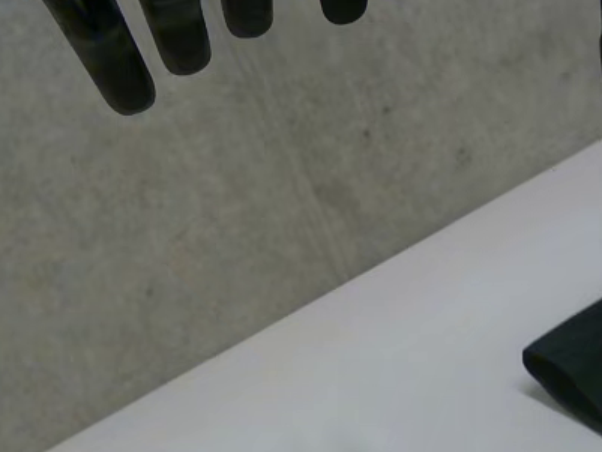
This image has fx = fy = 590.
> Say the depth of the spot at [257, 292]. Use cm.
It's about 70.1 cm away.
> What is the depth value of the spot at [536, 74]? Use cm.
78.4 cm.
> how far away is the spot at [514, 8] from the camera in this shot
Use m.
It's 0.766 m away.
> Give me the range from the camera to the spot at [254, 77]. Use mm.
Approximately 681 mm.
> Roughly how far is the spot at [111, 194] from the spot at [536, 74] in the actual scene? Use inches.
22.3 in
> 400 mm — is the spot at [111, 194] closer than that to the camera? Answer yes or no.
no
